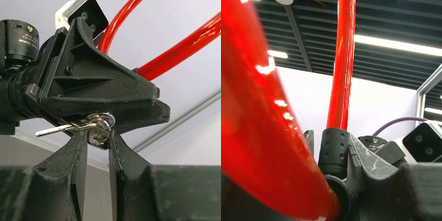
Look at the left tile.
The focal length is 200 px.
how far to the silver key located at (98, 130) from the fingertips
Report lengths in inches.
Estimated at 0.3 in.
